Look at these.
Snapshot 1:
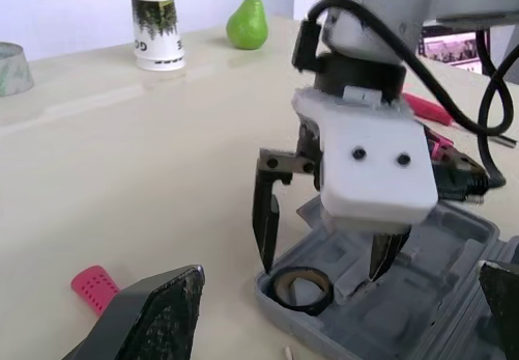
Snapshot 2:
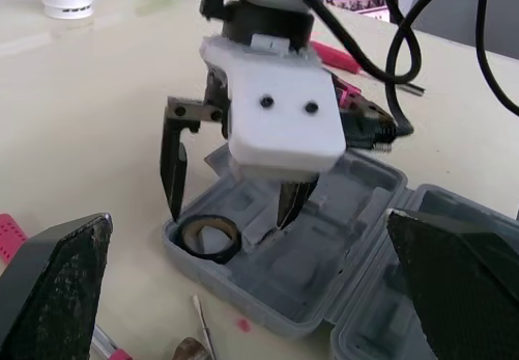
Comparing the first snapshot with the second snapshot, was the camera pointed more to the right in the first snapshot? no
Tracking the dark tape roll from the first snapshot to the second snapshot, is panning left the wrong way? no
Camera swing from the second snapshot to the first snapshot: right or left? left
